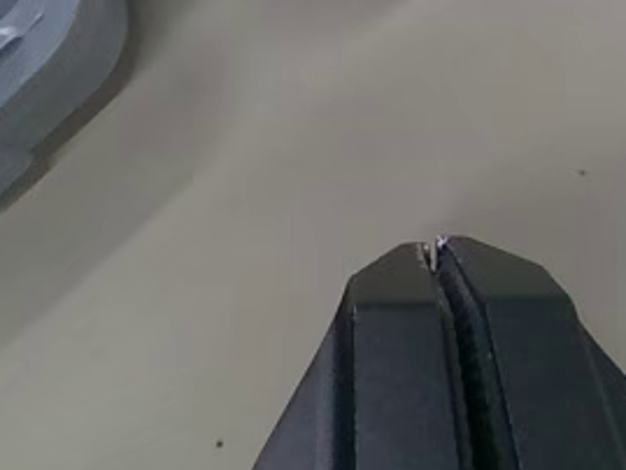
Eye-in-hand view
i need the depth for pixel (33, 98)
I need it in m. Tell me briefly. In this image, the depth of pixel (33, 98) is roughly 0.113m.
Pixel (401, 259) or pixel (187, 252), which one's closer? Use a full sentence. In this photo, of pixel (187, 252) and pixel (401, 259), the one closer to the camera is pixel (401, 259).
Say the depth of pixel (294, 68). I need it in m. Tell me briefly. Along the camera's viewing axis, pixel (294, 68) is 0.122m out.
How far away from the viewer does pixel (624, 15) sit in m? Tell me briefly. The range from the camera to pixel (624, 15) is 0.112m.
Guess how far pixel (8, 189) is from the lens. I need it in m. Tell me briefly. The distance between the lens and pixel (8, 189) is 0.131m.
